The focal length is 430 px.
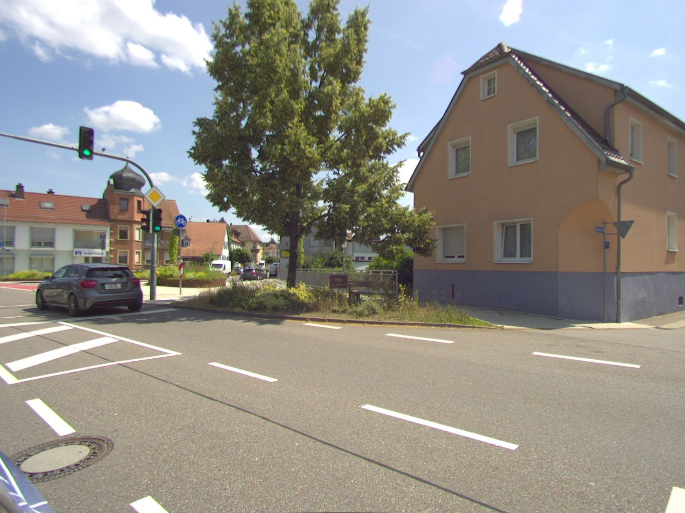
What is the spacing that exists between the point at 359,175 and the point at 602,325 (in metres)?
8.32

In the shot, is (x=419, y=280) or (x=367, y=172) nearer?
(x=367, y=172)

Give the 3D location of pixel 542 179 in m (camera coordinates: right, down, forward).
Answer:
(6.47, -2.44, 13.83)

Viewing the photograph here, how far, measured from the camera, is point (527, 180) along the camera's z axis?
46.8ft

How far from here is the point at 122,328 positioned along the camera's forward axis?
9.42 meters

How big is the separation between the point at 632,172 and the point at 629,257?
2.60m

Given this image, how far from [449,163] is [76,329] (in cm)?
1366

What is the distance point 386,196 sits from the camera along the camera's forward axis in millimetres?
14852

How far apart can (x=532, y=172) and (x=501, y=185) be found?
1.20 m

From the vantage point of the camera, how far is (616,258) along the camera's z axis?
1308cm

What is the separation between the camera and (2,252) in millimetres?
43877

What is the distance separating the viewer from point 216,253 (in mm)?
76174

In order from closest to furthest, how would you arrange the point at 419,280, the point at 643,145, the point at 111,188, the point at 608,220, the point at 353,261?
the point at 608,220, the point at 643,145, the point at 419,280, the point at 111,188, the point at 353,261

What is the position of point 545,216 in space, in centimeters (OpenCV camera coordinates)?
(652, -123, 1370)

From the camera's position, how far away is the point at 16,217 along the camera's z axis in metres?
44.4

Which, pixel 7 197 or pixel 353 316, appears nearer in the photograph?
pixel 353 316

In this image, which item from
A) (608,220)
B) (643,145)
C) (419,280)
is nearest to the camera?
(608,220)

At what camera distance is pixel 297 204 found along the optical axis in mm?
12650

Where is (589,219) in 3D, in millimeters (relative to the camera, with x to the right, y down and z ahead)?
(7592, -1098, 13131)

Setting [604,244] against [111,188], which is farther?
[111,188]

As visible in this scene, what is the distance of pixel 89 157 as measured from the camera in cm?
1422

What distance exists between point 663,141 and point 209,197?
17.0 meters

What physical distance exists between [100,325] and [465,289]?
39.5 ft
